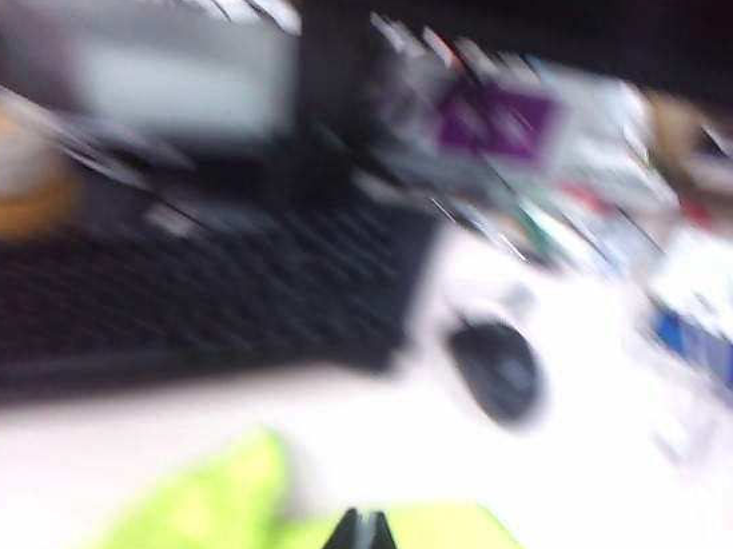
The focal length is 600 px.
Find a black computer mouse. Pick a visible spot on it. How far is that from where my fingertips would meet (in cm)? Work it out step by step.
Where the fingertips would meet: pixel (364, 518), depth ≈ 9.5 cm
Black computer mouse: pixel (494, 357), depth ≈ 46.4 cm
Ahead = object depth − fingertip depth = 46.4 − 9.5 = 36.9 cm
Right of the fingertips ≈ 6.3 cm
Down from the fingertips ≈ 2.5 cm
Straight-line distance = √(ahead² + right² + down²) = √(36.9² + 6.3² + 2.5²) = 37.5 cm
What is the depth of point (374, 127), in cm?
56.4
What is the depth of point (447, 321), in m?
0.53
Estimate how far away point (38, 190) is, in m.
0.47
